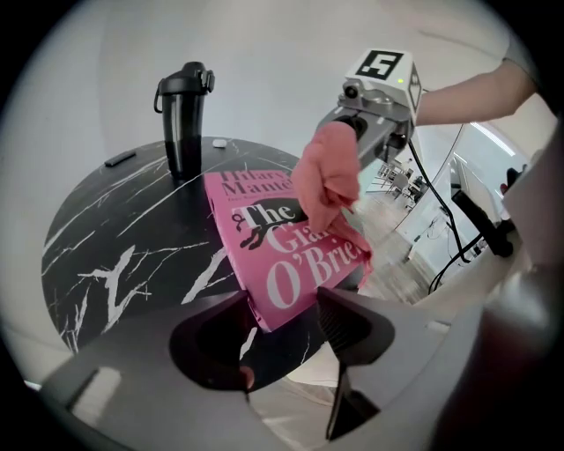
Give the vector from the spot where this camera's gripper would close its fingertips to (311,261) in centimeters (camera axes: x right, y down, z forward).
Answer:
(2.2, -1.7, 2.3)

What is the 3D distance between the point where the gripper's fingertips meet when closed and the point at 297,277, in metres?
0.010

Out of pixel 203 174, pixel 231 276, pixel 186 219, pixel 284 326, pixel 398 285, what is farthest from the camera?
pixel 398 285

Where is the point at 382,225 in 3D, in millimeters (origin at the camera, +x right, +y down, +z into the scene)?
(1441, 6, 1655)

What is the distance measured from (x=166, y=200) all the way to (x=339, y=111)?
0.985 ft

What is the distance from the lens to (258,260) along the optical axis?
4.67 inches

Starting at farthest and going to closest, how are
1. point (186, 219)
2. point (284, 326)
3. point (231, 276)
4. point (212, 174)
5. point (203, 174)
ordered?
point (203, 174), point (212, 174), point (186, 219), point (231, 276), point (284, 326)

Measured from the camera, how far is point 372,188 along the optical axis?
8.391 ft

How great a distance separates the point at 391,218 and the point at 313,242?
2.593 meters

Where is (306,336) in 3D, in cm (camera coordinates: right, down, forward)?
(2.2, 10.3, 10.1)

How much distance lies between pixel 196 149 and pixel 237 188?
148mm

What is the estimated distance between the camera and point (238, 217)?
0.152 meters

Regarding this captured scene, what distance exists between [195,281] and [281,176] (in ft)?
0.769

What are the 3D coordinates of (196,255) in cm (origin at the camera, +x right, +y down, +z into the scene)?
(-9.7, 3.3, 13.4)

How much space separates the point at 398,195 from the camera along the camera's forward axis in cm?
285.9

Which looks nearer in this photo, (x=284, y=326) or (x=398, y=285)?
(x=284, y=326)

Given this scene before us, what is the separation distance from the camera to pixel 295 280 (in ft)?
0.371

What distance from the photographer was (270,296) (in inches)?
3.85

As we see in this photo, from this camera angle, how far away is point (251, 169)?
33.2 cm

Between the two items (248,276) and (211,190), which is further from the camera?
(211,190)

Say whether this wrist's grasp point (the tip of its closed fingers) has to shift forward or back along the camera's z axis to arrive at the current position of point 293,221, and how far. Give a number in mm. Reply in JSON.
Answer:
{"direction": "forward", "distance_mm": 61}

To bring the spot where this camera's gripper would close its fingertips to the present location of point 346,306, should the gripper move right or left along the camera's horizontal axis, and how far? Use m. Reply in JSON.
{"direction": "right", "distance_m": 0.024}

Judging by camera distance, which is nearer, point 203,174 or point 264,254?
point 264,254

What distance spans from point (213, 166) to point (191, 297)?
303 millimetres

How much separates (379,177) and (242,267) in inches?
149.51

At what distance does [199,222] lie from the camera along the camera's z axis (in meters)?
0.167

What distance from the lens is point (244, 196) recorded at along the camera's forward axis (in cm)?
18.3
